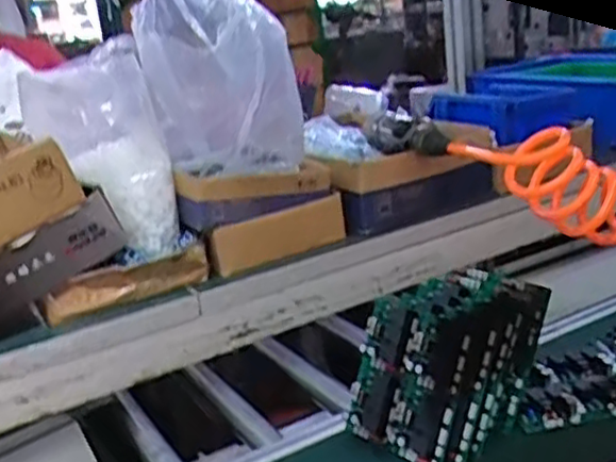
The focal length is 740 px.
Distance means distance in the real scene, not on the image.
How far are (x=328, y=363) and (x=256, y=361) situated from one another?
17.3 cm

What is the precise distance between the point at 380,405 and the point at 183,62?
2.012 ft

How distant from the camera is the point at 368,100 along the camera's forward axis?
1.904 metres

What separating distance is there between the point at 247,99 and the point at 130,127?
0.142 meters

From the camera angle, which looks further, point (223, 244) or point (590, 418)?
point (590, 418)

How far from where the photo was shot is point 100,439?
5.537ft

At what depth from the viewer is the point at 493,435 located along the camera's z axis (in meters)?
1.025

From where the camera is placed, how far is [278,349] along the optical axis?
4.755 ft

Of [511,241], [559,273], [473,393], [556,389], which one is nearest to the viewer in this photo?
[511,241]

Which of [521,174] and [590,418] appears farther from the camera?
[590,418]

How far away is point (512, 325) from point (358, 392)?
10.09 inches

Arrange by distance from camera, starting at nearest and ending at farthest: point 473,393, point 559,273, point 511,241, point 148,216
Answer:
point 148,216 < point 511,241 < point 473,393 < point 559,273

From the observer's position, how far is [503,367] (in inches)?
40.22

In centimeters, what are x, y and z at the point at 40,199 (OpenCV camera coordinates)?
(-19.8, -2.3, 55.7)

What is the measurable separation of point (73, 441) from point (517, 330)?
68.3 centimetres

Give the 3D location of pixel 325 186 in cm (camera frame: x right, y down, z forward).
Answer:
(1.6, -4.1, 68.1)

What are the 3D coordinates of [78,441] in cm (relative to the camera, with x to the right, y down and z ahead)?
(-35.0, 32.0, 114.1)

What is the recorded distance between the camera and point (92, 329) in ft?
1.918

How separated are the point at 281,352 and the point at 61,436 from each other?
0.453 meters

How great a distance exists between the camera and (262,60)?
0.548 metres

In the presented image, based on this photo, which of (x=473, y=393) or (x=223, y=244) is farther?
(x=473, y=393)

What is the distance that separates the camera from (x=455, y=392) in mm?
985

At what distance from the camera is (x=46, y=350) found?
0.567 meters
